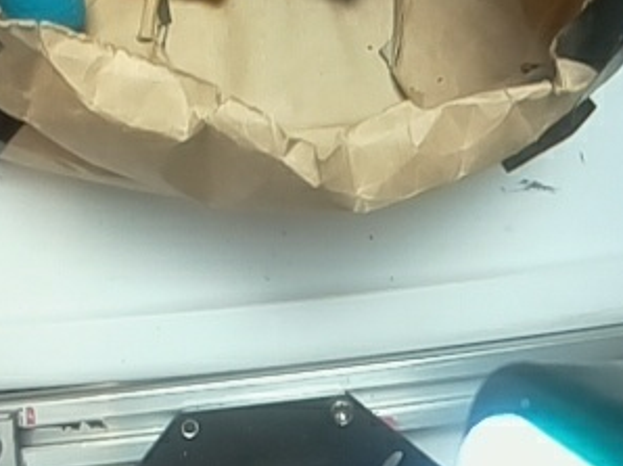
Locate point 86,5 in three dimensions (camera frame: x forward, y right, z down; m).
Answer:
(0.273, -0.092, -0.095)

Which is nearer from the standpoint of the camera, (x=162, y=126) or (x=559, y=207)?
(x=162, y=126)

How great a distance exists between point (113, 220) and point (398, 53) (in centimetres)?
13.8

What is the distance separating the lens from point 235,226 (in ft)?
0.935

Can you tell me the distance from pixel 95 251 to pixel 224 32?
0.107 metres

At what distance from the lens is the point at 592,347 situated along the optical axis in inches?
12.10

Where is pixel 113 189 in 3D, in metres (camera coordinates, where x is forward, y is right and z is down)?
(0.277, -0.080, -0.018)

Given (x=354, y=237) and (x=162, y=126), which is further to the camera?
(x=354, y=237)

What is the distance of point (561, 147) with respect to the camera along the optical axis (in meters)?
0.306

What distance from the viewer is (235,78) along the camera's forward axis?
28.6 centimetres

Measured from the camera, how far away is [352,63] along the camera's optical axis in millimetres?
294

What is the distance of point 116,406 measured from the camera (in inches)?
10.90

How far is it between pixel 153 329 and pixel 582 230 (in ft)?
0.599

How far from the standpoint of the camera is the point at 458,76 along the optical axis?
0.300 m

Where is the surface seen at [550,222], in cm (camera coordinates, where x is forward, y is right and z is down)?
(30.5, 9.9, -0.4)

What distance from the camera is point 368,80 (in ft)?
0.968

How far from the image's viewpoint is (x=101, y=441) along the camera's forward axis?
0.275m

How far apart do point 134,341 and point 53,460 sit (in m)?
0.059

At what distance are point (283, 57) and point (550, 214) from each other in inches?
5.09

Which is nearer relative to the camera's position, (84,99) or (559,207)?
(84,99)

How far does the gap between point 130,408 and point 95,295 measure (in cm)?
4.8
